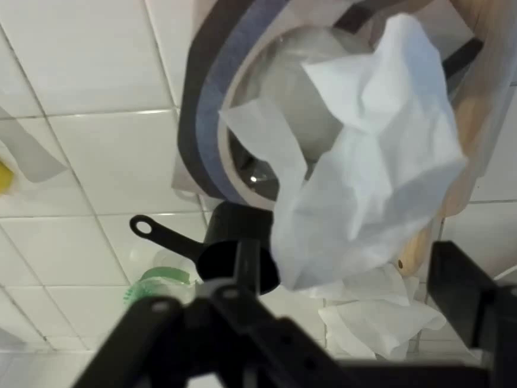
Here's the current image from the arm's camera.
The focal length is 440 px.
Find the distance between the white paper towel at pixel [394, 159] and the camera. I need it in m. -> 0.141 meters
